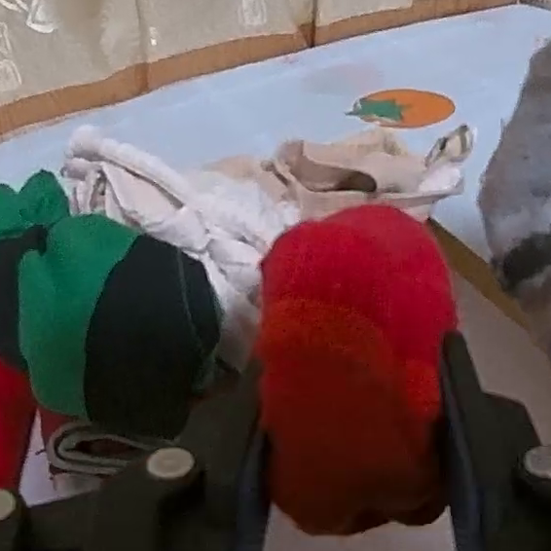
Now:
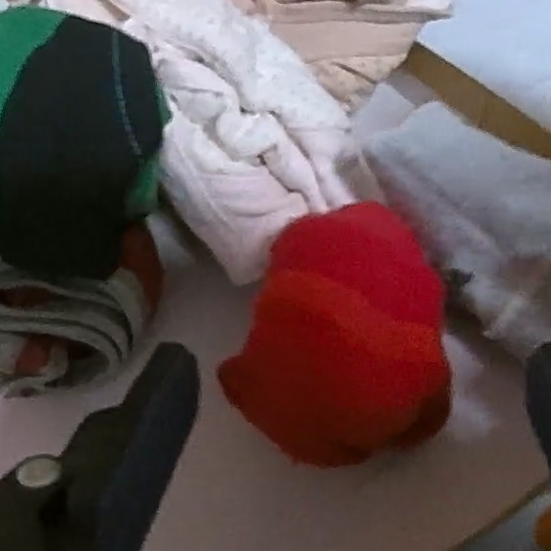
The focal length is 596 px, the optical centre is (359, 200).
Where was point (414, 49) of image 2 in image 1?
[428, 224]
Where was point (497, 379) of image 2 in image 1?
hidden
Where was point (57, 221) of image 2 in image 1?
[137, 397]
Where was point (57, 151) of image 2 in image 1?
[137, 348]
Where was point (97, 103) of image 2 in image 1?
[168, 315]
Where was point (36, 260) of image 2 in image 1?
[117, 422]
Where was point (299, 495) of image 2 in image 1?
out of view
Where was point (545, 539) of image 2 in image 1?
out of view
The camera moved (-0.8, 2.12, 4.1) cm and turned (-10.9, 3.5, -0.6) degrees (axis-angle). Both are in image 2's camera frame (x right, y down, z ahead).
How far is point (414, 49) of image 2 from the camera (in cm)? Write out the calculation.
Match in image 1: (428, 224)
Lens distortion: small
Without the rotation = (428, 224) rotated by (10.9, -3.5, 0.6) degrees = (392, 111)
Parallax in y = 111 − 49 = 62 px
Pixels from centre = 111 − 200 = -89 px
Depth = (focal length × move down − pixels from centre × move ahead) / parallax = (596 × 2.12 − (-89) × 4.1) / 62 = (1263.52 − (-364.9)) / 62 = 1628.42 / 62 = 26.3 cm
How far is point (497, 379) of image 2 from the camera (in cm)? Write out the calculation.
Match in image 1: hidden, so can't triangulate
Depth by eye ≈ 16.4 cm
